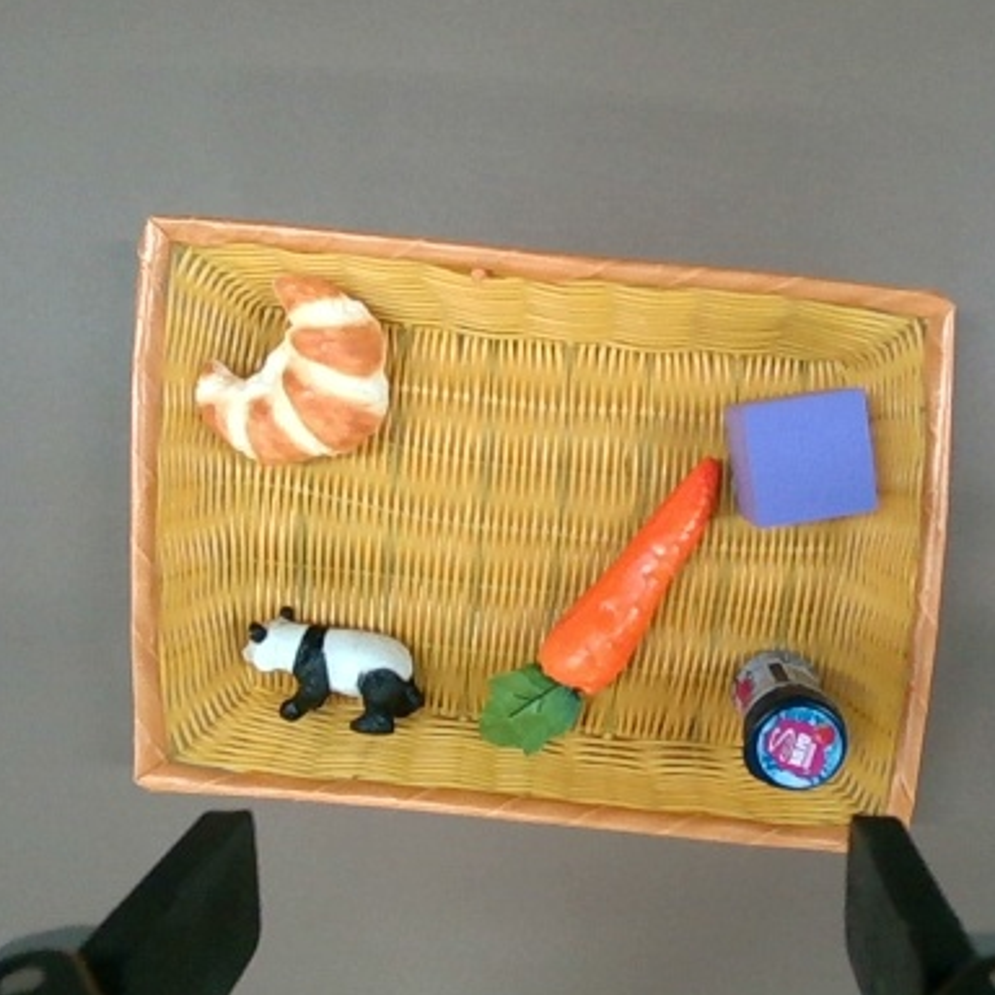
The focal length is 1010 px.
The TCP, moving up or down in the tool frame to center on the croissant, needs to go 8.0 cm up.
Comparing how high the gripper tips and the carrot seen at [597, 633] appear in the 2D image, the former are lower.
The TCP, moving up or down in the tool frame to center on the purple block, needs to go 4.9 cm up.
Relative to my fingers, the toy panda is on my left.
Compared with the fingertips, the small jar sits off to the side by 9.5 cm to the right.
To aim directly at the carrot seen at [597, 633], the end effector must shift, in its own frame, down.
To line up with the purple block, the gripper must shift right.
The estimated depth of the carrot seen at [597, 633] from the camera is 52.0 cm.
